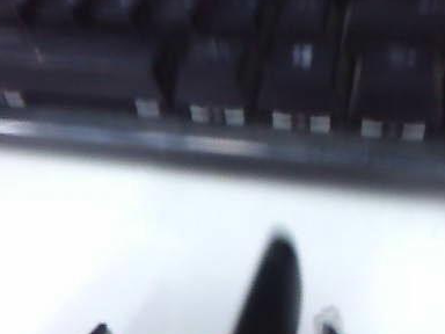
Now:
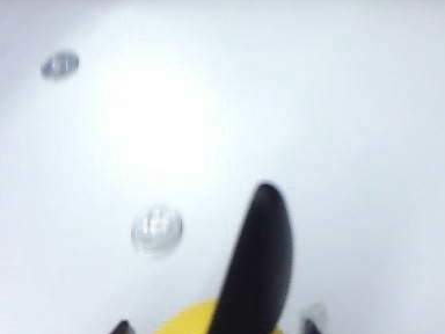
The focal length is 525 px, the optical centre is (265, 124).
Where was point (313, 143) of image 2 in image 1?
out of view
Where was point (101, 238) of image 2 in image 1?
out of view
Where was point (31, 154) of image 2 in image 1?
out of view
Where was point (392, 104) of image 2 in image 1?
out of view
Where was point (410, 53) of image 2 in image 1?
out of view
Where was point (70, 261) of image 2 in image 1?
out of view
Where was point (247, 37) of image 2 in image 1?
[161, 302]
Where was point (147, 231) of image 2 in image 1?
out of view
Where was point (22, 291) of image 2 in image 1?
out of view
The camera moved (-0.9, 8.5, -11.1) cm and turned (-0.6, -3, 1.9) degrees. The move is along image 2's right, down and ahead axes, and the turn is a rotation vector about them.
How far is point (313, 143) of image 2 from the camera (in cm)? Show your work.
In image 1: out of view, so can't triangulate
Depth by eye ≈ 20.1 cm
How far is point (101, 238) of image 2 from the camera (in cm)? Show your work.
In image 1: out of view, so can't triangulate
Depth by eye ≈ 19.1 cm
